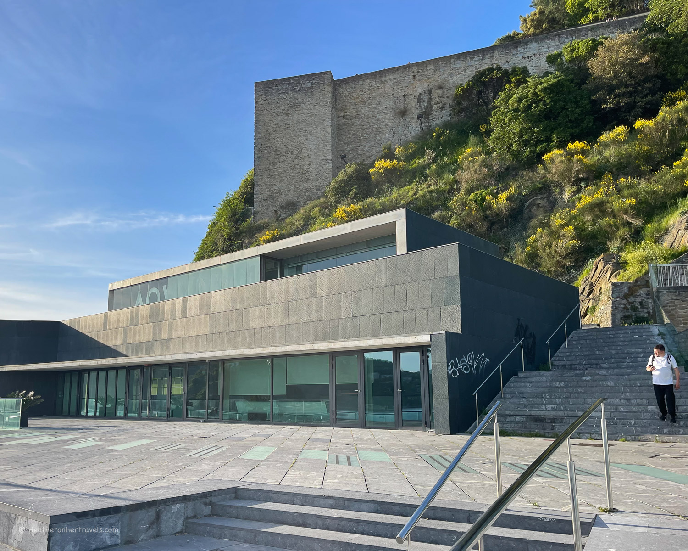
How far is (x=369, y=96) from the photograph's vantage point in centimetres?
4000

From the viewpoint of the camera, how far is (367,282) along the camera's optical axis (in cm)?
1454

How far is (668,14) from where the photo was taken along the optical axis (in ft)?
96.8

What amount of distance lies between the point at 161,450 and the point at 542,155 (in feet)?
87.2

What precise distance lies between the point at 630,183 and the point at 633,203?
5.74 feet

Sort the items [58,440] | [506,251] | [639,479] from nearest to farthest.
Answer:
[639,479], [58,440], [506,251]

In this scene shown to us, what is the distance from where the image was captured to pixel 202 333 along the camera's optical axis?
1886 cm

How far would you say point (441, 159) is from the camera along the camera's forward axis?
3447 centimetres

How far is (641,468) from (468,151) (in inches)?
1112

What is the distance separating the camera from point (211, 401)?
17.5 m

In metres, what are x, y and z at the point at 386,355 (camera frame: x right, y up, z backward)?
(1.07, -1.99, -13.34)

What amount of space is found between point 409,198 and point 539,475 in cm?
2664

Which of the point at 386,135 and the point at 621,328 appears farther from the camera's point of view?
the point at 386,135

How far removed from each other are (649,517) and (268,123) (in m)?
40.0

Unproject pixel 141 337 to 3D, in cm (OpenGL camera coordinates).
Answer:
(-812, -248, -2141)

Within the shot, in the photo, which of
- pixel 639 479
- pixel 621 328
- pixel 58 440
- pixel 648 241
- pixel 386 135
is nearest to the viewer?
pixel 639 479

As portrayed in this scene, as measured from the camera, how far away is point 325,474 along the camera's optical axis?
21.8 ft

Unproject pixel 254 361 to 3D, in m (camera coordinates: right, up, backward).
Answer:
(-2.76, -2.65, -16.48)

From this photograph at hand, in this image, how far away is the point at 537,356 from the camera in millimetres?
15922

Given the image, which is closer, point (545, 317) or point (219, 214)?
point (545, 317)

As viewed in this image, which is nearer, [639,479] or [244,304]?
[639,479]

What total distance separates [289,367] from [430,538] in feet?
36.5

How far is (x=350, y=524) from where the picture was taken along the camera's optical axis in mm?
4852
